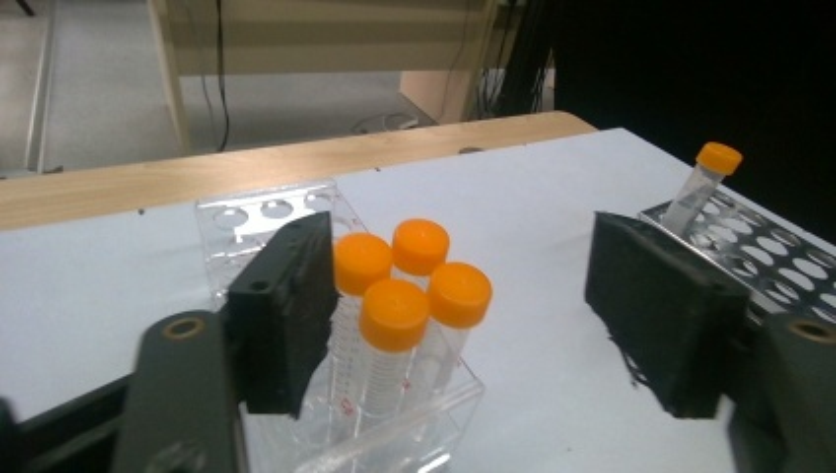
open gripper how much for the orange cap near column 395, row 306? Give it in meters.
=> 0.020 m
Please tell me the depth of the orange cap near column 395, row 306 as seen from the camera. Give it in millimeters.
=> 127 mm
